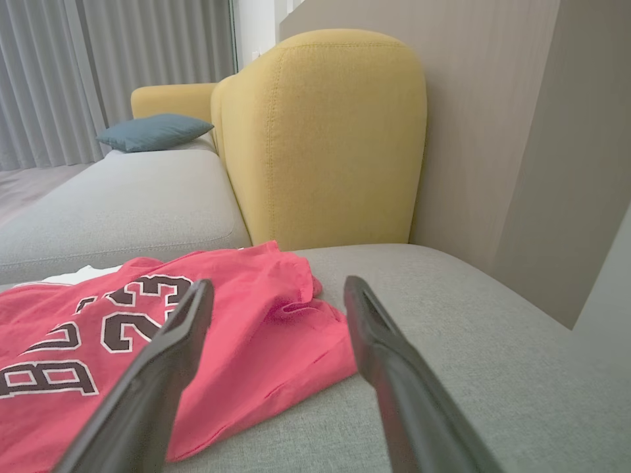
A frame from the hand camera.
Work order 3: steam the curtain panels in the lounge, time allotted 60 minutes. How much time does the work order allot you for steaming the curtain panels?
The work order allots 60 minutes.
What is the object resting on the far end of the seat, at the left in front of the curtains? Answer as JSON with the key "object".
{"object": "pillow"}
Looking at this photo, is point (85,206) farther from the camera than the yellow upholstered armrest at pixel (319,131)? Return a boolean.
True
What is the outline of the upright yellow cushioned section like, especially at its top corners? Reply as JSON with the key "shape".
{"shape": "upright block with rounded top corners"}
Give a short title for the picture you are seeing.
Crumpled Clothing on the Sofa
